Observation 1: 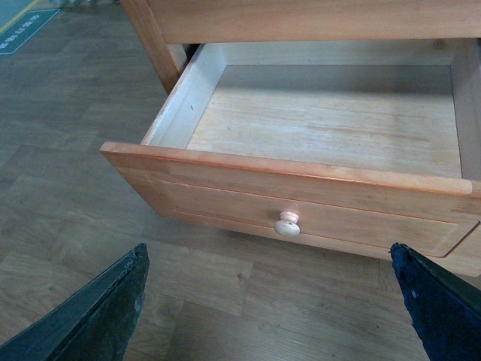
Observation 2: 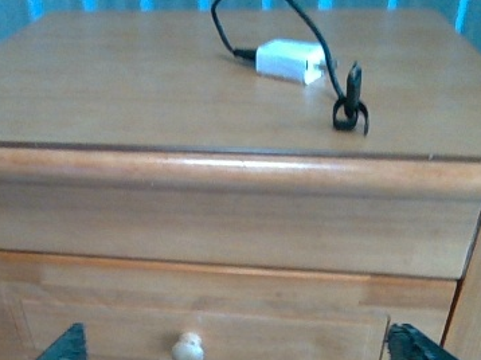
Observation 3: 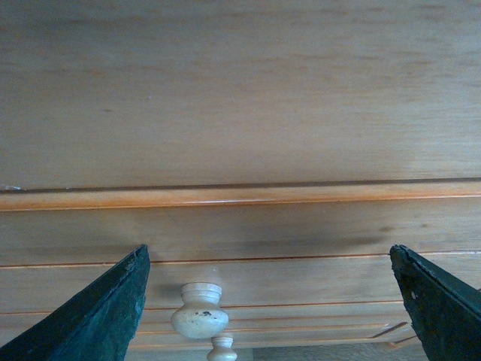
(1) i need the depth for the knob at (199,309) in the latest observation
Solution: 4.8 inches
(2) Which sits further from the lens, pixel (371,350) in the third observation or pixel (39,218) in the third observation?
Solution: pixel (371,350) in the third observation
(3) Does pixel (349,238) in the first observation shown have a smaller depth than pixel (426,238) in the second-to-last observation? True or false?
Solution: true
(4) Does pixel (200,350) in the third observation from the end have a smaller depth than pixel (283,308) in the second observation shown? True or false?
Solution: false
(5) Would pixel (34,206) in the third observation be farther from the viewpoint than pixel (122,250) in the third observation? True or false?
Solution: false
